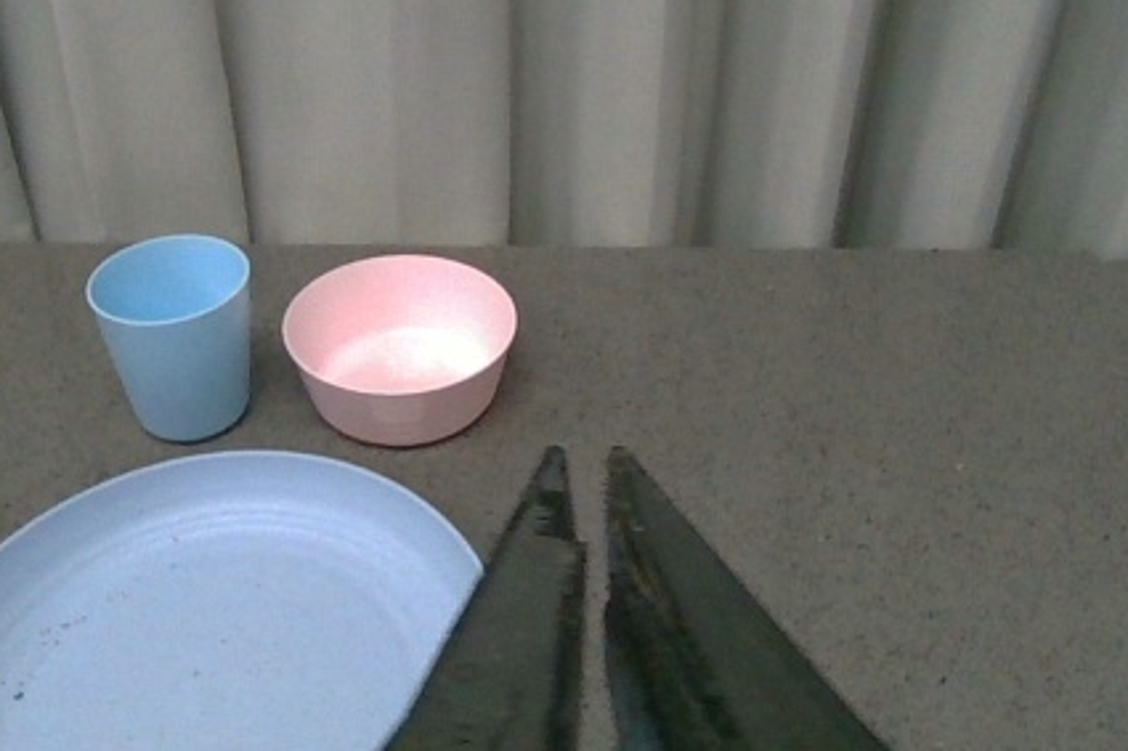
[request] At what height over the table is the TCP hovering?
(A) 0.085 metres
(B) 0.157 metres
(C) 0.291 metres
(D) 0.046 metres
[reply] C
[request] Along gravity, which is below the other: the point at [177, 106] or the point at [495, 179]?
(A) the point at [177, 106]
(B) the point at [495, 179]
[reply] B
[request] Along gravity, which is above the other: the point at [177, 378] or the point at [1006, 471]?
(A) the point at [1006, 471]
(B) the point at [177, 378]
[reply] B
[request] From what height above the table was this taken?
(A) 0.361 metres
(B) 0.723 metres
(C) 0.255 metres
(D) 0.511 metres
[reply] A
